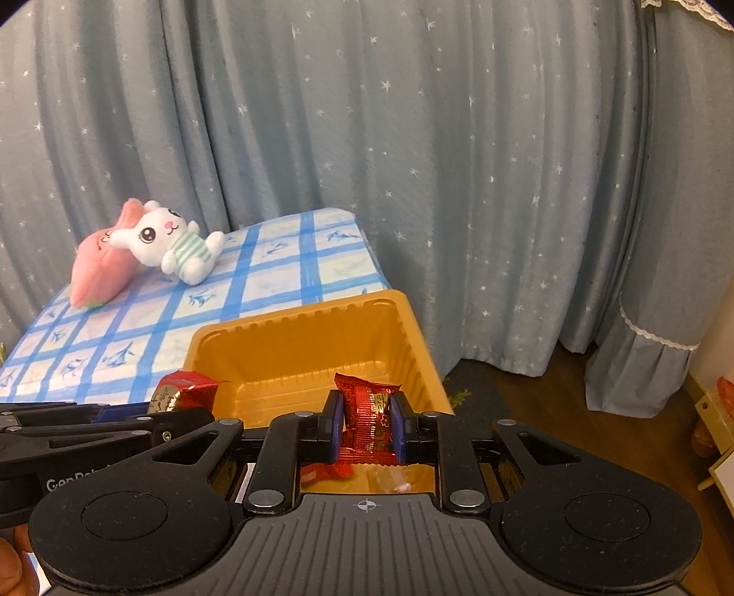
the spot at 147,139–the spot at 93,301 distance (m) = 0.345
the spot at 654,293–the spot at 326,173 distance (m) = 0.961
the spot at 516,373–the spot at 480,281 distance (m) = 0.429
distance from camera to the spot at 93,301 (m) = 0.484
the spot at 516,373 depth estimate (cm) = 122.9
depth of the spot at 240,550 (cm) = 4.2
